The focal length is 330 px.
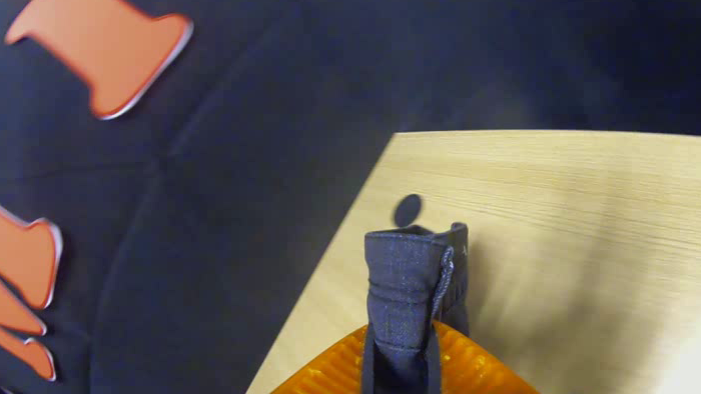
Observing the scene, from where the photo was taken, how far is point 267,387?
0.432m

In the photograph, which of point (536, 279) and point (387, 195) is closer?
point (536, 279)

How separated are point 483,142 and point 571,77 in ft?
0.731

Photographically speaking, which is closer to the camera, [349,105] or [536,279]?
[536,279]

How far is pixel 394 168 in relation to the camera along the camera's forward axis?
0.489 meters

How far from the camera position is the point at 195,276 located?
1.188 feet

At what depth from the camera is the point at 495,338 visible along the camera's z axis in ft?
0.737

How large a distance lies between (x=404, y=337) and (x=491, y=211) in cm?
23.8

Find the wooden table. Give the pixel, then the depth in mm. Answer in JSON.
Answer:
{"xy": [652, 226], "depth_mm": 161}

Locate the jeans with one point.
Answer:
(407, 286)

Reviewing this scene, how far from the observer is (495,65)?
1.412ft

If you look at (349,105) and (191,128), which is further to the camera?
(349,105)

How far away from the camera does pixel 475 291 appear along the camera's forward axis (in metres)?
0.269

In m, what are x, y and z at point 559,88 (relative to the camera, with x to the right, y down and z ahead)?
(0.328, -0.200, 0.405)

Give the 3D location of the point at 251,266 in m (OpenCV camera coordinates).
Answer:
(-0.136, 0.106, 0.414)

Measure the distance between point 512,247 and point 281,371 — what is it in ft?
1.317

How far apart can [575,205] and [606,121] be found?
324 mm

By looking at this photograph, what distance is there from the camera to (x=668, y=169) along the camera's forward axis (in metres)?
0.163

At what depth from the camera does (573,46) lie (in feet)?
1.153
